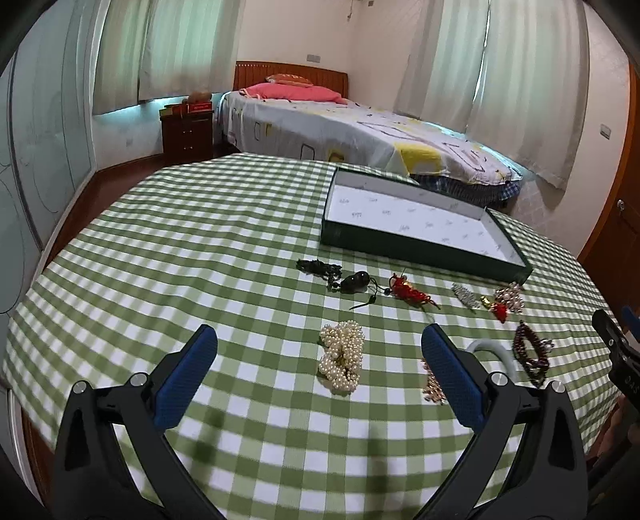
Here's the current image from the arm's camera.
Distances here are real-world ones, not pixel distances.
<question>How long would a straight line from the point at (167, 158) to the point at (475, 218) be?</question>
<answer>211.6 cm.</answer>
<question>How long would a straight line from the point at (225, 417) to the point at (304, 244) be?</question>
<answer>20.7 cm.</answer>
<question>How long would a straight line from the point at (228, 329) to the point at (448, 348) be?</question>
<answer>16.4 cm.</answer>
